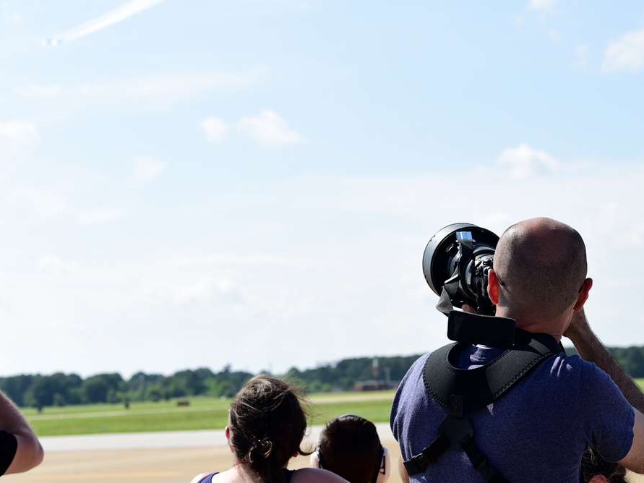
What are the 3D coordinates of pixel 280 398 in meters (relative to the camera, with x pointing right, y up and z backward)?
(-0.16, -0.59, -3.30)

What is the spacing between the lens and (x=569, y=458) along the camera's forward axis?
2806 mm

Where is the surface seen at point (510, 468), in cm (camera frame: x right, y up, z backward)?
(61, -74, -284)

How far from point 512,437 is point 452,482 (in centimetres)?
28

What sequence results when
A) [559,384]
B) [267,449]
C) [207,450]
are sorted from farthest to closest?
1. [207,450]
2. [267,449]
3. [559,384]

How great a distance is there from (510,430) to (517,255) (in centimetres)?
57

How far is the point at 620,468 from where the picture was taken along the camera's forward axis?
322 cm

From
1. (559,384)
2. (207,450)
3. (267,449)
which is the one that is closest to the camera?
(559,384)

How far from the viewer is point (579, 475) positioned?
2.93 meters

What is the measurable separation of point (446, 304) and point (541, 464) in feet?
2.87

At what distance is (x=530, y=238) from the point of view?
2.88 meters

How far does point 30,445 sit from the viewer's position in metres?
3.54

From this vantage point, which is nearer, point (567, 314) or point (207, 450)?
point (567, 314)

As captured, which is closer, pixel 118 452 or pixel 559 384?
pixel 559 384

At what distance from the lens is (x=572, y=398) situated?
8.94 ft

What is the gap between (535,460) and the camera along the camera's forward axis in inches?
111

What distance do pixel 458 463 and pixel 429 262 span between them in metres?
1.17

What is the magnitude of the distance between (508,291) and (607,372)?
49cm

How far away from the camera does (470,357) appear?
300 centimetres

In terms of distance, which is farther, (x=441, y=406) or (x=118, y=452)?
(x=118, y=452)

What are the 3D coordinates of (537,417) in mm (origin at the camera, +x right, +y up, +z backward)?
(685, -560, -2770)

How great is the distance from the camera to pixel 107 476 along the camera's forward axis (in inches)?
745

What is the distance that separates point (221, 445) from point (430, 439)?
23.7m
